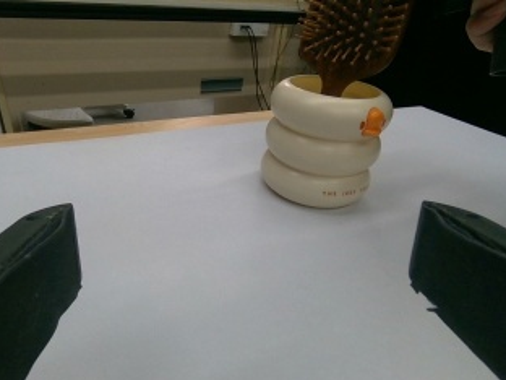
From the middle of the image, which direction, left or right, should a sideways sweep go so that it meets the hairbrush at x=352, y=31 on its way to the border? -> right
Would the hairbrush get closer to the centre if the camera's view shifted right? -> yes
